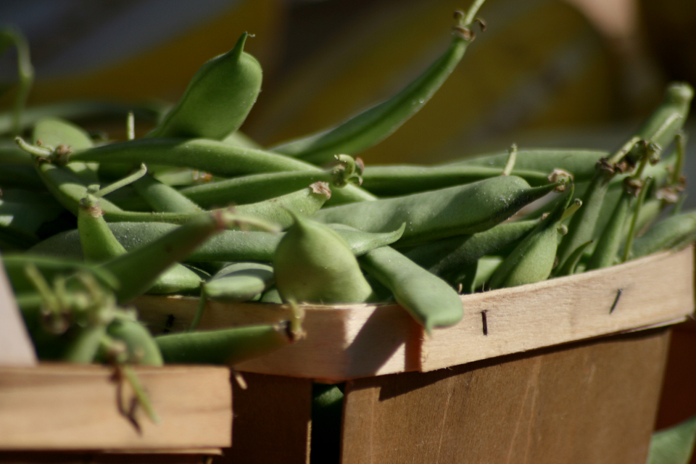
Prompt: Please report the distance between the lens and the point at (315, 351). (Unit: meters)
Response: 0.255

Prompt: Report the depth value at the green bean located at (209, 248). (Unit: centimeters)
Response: 28.5

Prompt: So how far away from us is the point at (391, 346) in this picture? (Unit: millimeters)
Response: 262

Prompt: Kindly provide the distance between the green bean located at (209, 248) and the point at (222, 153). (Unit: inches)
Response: 2.0

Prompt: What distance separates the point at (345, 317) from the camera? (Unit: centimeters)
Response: 25.3

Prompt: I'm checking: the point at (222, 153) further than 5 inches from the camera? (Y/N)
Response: Y

